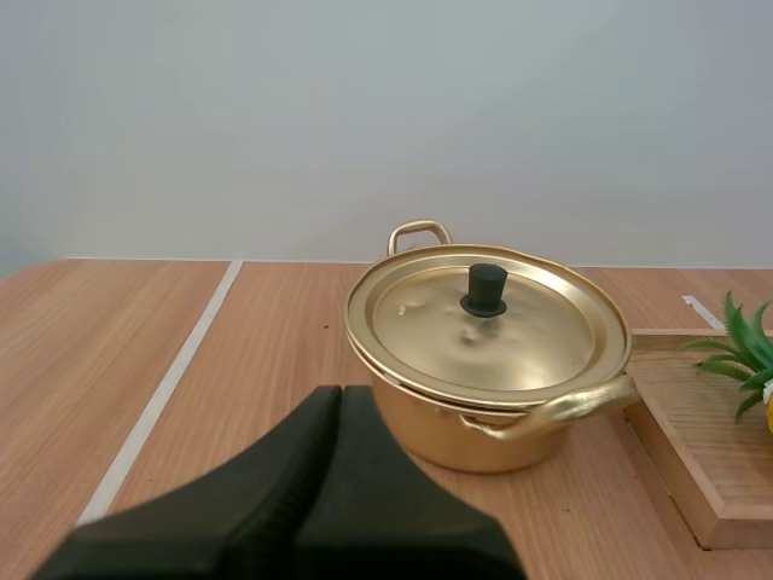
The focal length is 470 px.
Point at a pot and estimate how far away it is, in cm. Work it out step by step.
Pixel: (489, 347)
Edge pixels: (345, 311), (622, 407)
Size in pixels = √((622 - 345)² + (407 - 311)²) = 293 px
Physical size ≈ 15.9 cm
Depth = focal length × physical size / size in pixels = 470 × 15.9 / 293 = 25.5 cm
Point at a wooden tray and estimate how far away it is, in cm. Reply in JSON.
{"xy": [713, 462], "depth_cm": 27.1}
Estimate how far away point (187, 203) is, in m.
0.46
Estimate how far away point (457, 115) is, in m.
0.42
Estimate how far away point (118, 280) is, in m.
0.45
